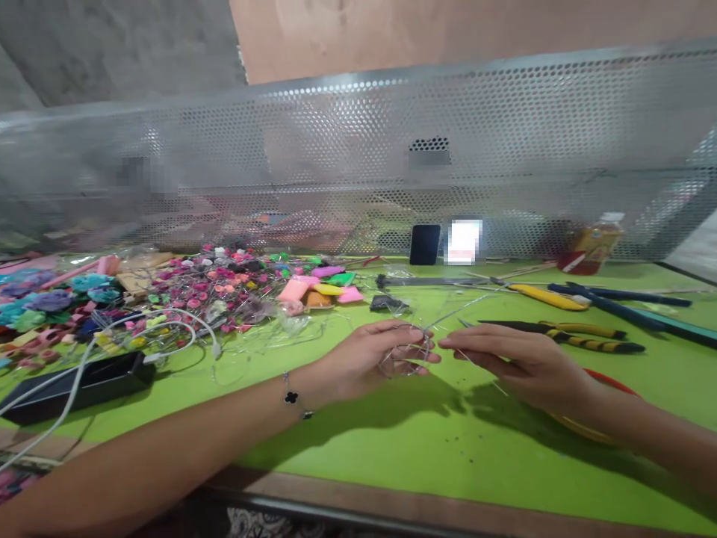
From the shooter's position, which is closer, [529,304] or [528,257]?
[529,304]

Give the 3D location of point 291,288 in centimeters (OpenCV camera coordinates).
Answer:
(-14.6, 5.6, 49.6)

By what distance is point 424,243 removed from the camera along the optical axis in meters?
0.652

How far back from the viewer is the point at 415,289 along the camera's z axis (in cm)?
55.6

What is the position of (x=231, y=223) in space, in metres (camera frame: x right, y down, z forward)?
(-0.536, -0.253, 0.946)

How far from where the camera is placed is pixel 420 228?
63.9cm

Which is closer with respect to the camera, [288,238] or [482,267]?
[482,267]

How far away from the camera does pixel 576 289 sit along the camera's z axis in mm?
534

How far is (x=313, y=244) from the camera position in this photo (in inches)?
34.24

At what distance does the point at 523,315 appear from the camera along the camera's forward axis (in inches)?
18.03

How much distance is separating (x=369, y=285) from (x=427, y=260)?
0.211 meters

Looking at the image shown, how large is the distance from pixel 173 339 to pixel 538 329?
2.012 ft

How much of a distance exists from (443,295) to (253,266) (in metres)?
0.429

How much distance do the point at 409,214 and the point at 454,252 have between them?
41.0 centimetres

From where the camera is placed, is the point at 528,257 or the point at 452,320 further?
the point at 528,257

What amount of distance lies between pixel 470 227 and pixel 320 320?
468 millimetres

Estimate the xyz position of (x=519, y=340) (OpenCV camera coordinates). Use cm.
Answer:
(14.5, 8.6, 22.8)

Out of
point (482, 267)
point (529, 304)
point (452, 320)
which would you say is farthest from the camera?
point (482, 267)

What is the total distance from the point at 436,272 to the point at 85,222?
5.736 feet

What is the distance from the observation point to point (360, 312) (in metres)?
0.465

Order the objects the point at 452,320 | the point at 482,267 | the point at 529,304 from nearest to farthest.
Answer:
the point at 452,320 < the point at 529,304 < the point at 482,267

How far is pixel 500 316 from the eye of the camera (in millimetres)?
456

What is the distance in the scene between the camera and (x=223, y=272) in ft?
1.519
